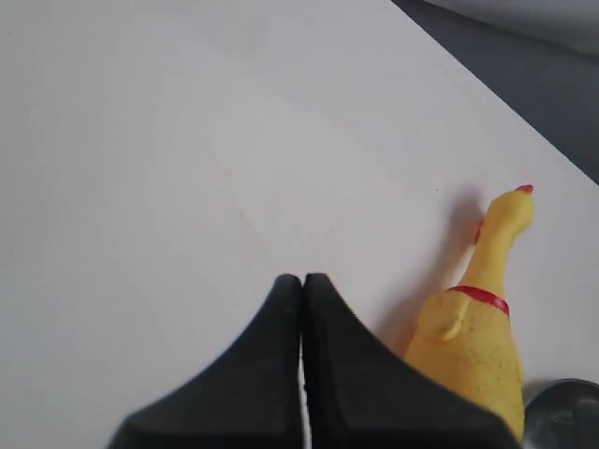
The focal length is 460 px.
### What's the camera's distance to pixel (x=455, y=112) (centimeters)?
54.2cm

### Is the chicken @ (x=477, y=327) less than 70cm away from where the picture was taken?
yes

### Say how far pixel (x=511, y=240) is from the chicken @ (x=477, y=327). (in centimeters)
12.3cm

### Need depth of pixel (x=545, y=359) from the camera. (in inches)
17.3in

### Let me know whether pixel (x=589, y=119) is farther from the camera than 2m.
no

